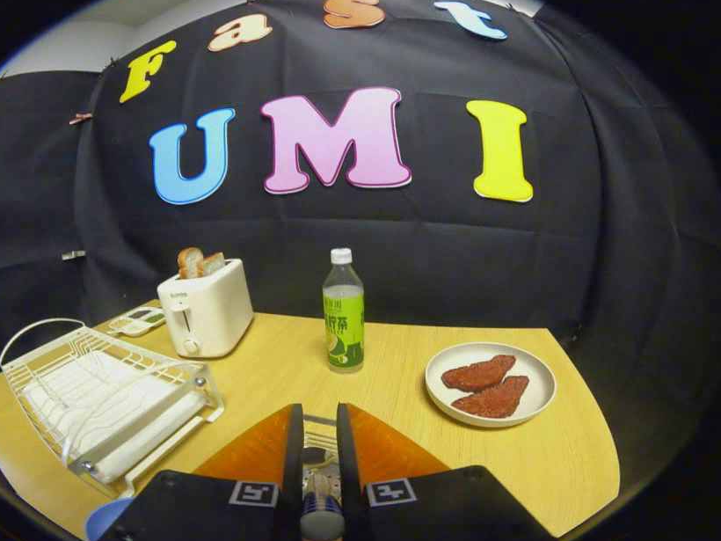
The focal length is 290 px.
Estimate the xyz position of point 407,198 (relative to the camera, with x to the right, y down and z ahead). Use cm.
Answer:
(10.9, -18.6, 62.7)

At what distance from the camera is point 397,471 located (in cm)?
7.4

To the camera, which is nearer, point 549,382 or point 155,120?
point 549,382

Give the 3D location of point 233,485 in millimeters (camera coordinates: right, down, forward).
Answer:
(-34, 70, 53)

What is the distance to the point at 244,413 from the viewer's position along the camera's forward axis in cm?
33.1

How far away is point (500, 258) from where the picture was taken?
0.64 m

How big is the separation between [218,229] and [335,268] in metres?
0.47

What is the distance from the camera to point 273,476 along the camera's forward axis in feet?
0.22

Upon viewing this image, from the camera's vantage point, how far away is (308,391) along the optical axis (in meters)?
0.39

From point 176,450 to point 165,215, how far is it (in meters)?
0.75

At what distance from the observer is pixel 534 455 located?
0.22 meters

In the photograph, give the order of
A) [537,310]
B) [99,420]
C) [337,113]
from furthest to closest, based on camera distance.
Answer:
[537,310] → [337,113] → [99,420]

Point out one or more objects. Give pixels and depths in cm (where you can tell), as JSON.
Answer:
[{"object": "white wire dish rack", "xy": [109, 397]}, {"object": "spoon handle", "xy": [321, 512]}, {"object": "white plate", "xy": [532, 400], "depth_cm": 31.1}, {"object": "white toaster", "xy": [206, 313], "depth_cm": 43.7}, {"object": "green-labelled bottle", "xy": [343, 313], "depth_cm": 40.5}]

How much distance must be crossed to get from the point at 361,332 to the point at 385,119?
536 mm

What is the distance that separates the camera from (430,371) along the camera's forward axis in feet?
1.29

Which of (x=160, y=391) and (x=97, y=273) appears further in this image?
(x=97, y=273)

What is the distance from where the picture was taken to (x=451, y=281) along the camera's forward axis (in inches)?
26.22

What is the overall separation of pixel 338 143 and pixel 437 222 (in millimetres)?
306
